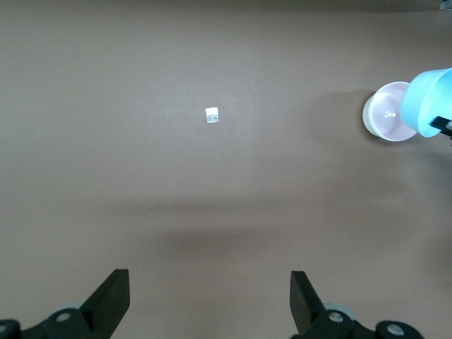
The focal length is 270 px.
the small white square at (x=212, y=116) offset above or below gripper aim (wrist camera) (mm): up: 141
distance camera to the small white square at (x=212, y=116) (mm): 565
